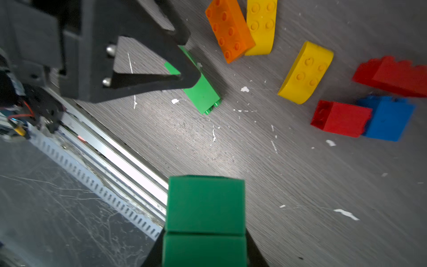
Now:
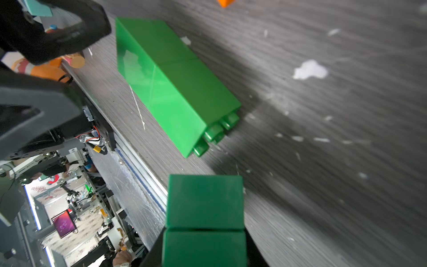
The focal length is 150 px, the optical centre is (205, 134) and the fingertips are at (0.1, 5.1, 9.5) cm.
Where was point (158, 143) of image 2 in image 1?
[150, 121]
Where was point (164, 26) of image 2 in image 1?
[191, 54]
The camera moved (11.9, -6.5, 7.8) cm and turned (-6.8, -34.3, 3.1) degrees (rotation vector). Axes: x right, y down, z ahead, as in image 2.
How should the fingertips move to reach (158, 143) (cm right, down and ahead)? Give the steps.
Same point in image 1: (150, 121)
Lens distortion: small
Corrected for the turn = (150, 121) rotated by (6.8, 34.3, -3.1) degrees = (242, 104)
Shift in x = 242 - 158 = 84 px
Pixels from centre = 242 - 205 = 37 px
Depth = (focal length × move right - pixels from centre × move ahead) / shift = (150 × 11.9 - 37 × 7.8) / 84 = (1785 - 288.6) / 84 = 1496.4 / 84 = 17.8 cm
Right of the camera = (x - centre x) × depth / focal length = (158 - 205) × 17.8 / 150 = -5.6 cm
Down from the camera = (y - centre y) × depth / focal length = (143 - 134) × 17.8 / 150 = 1.1 cm
Offset = (right, down, depth) - fingertips = (-5.6, 1.1, 17.8) - (0.1, 5.1, 9.5) = (-5.7, -4.0, 8.3) cm
Between the fingers? no
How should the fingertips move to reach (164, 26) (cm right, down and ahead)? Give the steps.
Same point in image 1: (191, 54)
Lens distortion: small
Corrected for the turn = (191, 54) rotated by (6.8, 34.3, -3.1) degrees = (285, 14)
Shift in x = 285 - 164 = 121 px
Pixels from centre = 285 - 205 = 80 px
Depth = (focal length × move right - pixels from centre × move ahead) / shift = (150 × 11.9 - 80 × 7.8) / 121 = (1785 - 624) / 121 = 1161 / 121 = 9.6 cm
Right of the camera ≈ -2.7 cm
Down from the camera ≈ -6.5 cm
Offset = (right, down, depth) - fingertips = (-2.7, -6.5, 9.6) - (0.1, 5.1, 9.5) = (-2.8, -11.6, 0.1) cm
Between the fingers? no
